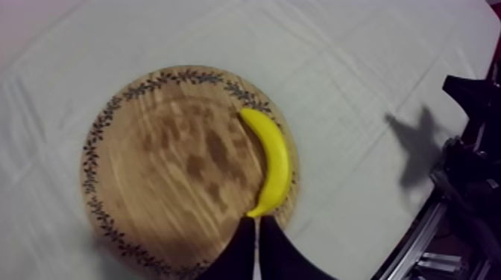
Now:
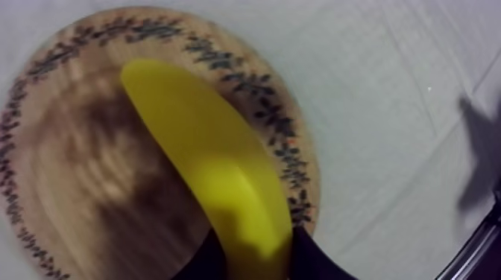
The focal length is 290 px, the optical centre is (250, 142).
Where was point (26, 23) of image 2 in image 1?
[121, 64]
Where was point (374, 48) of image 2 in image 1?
[324, 89]
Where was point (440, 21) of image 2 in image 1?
[367, 72]
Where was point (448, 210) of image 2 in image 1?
[393, 188]
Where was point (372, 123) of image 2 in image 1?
[327, 129]
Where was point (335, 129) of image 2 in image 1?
[305, 132]
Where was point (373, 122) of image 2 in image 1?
[328, 129]
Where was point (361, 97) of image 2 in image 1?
[318, 115]
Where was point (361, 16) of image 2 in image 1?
[316, 72]
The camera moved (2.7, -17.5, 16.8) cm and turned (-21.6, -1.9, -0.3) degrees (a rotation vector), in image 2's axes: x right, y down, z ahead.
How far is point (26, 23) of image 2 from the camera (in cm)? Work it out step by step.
Match in image 1: (121, 64)
Lens distortion: too large to triangulate
Depth by eye ≈ 22.1 cm
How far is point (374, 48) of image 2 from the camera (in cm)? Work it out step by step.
Match in image 1: (324, 89)
Lens distortion: too large to triangulate
Depth by eye ≈ 25.1 cm
